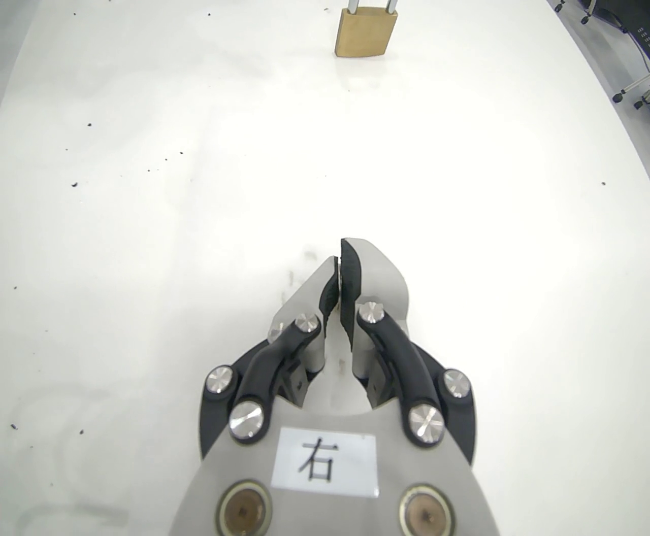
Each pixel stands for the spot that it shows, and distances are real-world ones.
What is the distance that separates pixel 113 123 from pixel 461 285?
256mm

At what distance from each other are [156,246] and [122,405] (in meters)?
0.085

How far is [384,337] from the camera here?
0.236ft

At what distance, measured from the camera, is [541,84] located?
0.225 meters

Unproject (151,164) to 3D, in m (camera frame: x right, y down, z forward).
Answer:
(-0.110, -0.057, 0.151)

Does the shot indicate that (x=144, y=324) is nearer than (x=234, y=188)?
Yes

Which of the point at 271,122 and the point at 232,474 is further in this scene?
the point at 271,122

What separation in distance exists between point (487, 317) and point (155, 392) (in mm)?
196

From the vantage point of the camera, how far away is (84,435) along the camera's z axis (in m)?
0.109

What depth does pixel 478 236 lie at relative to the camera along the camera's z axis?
16.6cm

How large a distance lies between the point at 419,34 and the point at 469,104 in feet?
0.286

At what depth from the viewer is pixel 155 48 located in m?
0.176

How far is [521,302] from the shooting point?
15.7 centimetres

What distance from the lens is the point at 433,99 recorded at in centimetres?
19.5

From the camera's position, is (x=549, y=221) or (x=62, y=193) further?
(x=549, y=221)

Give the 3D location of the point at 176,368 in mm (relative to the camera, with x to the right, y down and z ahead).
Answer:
(-77, 60, 122)

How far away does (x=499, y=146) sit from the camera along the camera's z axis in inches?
7.54

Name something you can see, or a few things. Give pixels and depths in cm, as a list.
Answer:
- padlock (364, 33): 18.5 cm
